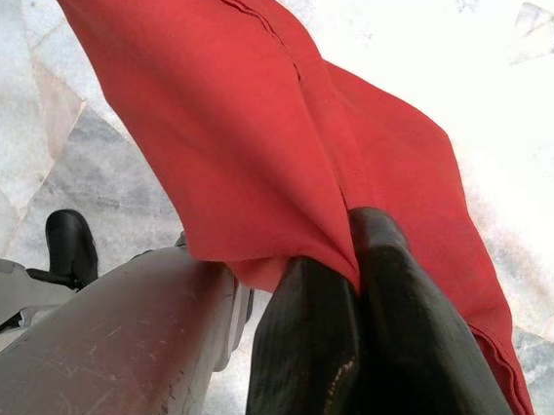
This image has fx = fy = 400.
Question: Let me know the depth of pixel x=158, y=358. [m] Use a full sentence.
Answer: The range from the camera to pixel x=158, y=358 is 0.119 m.

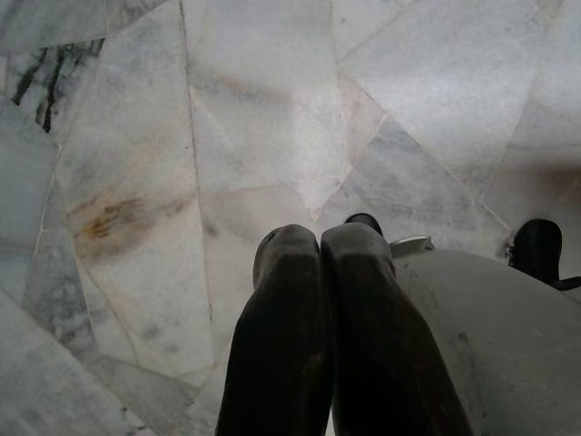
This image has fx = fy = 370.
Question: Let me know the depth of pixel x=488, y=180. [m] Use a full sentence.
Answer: The range from the camera to pixel x=488, y=180 is 0.611 m.

